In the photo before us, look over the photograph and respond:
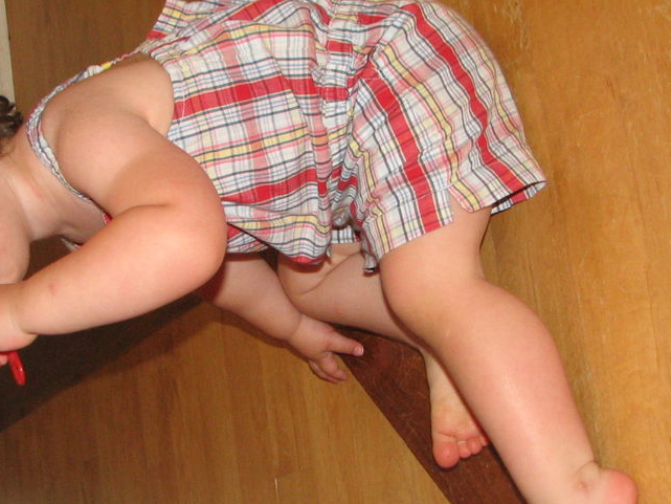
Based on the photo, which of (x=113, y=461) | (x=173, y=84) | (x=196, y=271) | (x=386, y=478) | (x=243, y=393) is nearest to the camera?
(x=196, y=271)

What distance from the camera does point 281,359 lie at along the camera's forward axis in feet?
5.26

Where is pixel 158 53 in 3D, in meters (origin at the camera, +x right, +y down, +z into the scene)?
(-0.17, -0.19, 1.15)

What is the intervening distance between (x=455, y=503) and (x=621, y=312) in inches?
12.7

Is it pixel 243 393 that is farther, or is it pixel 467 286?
pixel 243 393

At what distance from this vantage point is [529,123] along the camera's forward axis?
1.17 m

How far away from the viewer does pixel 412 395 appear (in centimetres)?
134

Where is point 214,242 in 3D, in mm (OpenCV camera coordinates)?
(-98, -7, 950)

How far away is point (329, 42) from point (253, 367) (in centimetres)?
64

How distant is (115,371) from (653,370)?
4.06ft

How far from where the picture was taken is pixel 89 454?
2163 millimetres

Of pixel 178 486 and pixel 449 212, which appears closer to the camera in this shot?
pixel 449 212

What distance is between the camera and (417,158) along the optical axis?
1100mm

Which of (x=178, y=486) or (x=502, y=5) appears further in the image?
(x=178, y=486)

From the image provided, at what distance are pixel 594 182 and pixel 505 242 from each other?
147mm

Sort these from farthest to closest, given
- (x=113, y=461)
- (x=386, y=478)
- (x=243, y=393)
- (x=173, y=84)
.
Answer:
(x=113, y=461) > (x=243, y=393) > (x=386, y=478) > (x=173, y=84)

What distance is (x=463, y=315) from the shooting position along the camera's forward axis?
3.43ft

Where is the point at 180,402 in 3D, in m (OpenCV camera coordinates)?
(-0.25, 0.24, 1.85)

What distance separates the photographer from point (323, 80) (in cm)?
114

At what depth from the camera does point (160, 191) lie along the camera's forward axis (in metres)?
0.96

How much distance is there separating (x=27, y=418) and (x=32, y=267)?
0.37 meters

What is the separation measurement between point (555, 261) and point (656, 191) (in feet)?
0.49

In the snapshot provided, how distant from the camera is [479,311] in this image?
3.41ft
